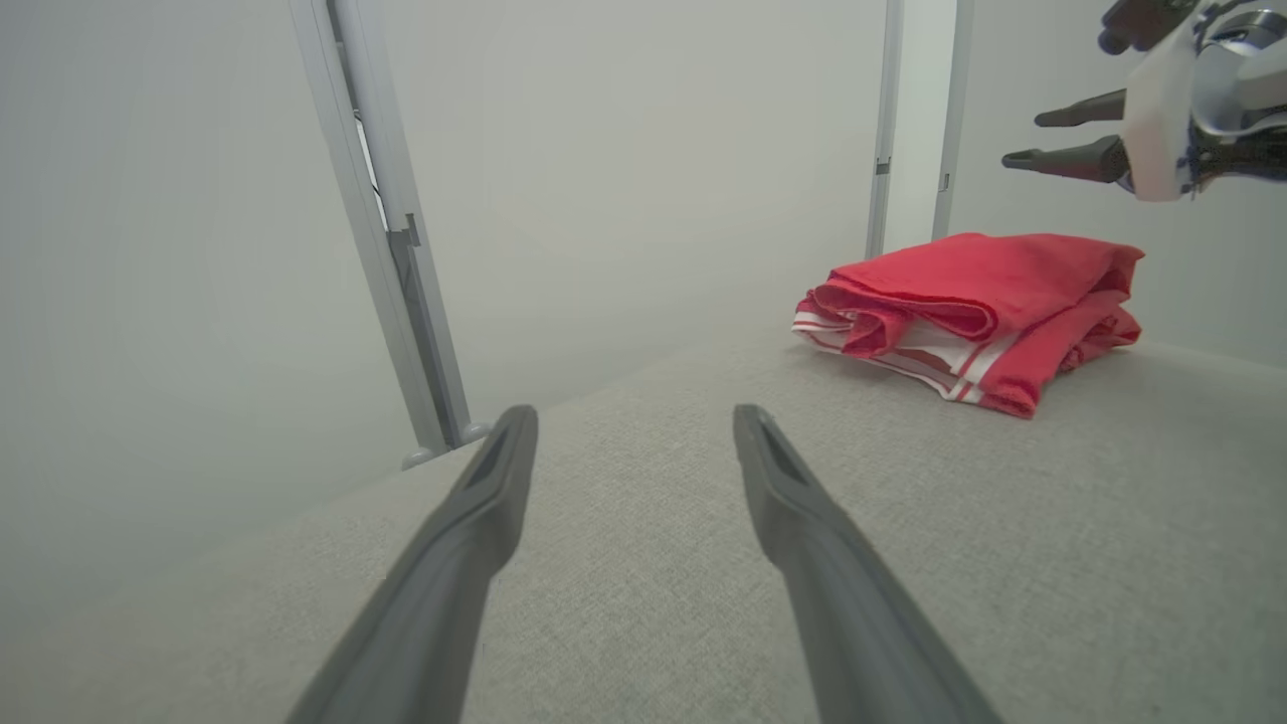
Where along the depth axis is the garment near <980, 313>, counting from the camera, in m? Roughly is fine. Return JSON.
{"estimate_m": 0.29}
